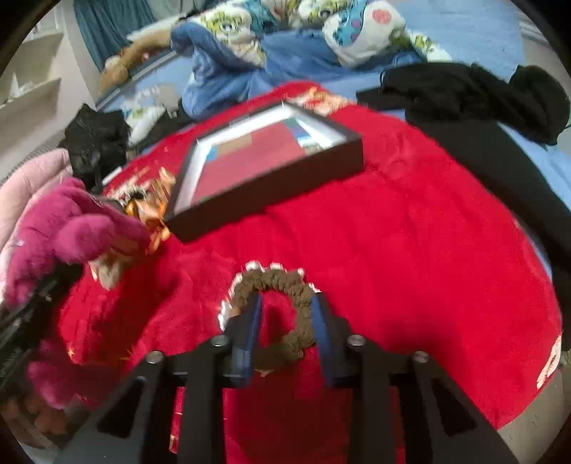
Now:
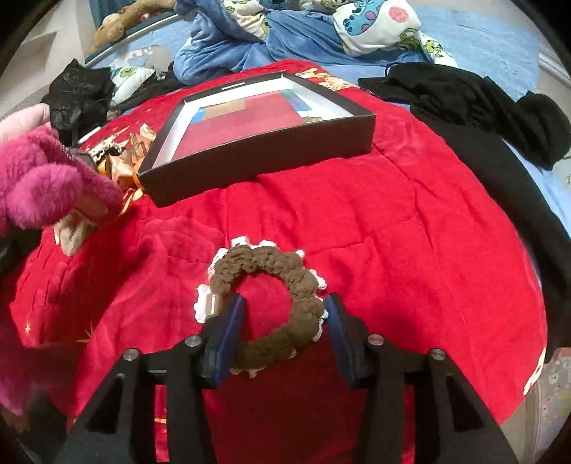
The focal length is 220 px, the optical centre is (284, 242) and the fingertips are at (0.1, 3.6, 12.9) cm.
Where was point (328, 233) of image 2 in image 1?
[325, 252]
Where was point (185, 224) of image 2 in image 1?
[206, 257]
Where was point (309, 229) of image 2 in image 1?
[309, 250]
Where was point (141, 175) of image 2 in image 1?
[167, 220]
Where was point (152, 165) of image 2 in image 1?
[175, 207]
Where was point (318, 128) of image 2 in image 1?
[314, 157]
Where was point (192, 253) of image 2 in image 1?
[212, 280]
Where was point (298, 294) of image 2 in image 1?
[299, 305]
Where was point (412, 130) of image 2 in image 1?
[403, 139]
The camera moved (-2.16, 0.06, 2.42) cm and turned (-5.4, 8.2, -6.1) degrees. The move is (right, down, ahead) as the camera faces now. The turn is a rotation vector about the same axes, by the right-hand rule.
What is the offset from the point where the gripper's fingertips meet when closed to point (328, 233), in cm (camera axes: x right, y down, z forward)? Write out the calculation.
Match in image 1: (325, 252)
Lens distortion: small
Without the rotation = (325, 252) rotated by (5.4, -8.2, 6.1) degrees = (293, 234)
Parallax in x = 293 - 328 = -35 px
Pixels from centre = 293 - 284 = 9 px
Depth = (focal length * move right - pixels from centre * move ahead) / parallax = (220 * (-2.16) - 9 * 2.42) / (-35) = (-475.2 - 21.78) / (-35) = -496.98 / (-35) = 14.2 cm
Right of the camera = (x - centre x) * depth / focal length = (328 - 284) * 14.2 / 220 = 2.8 cm
Down from the camera = (y - centre y) * depth / focal length = (233 - 242) * 14.2 / 220 = -0.6 cm
Offset = (right, down, depth) - fingertips = (2.8, -0.6, 14.2) - (0.1, 3.6, 12.9) = (2.7, -4.2, 1.3) cm
Between the fingers? no
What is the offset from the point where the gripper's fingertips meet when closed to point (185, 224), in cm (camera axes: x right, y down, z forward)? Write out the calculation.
Match in image 1: (206, 257)
Lens distortion: too large to triangulate
Depth ~ 14.4 cm
Right of the camera ~ -7.0 cm
Down from the camera ~ -1.3 cm
Offset = (right, down, depth) - fingertips = (-7.0, -1.3, 14.4) - (0.1, 3.6, 12.9) = (-7.1, -4.9, 1.5) cm
Between the fingers? no
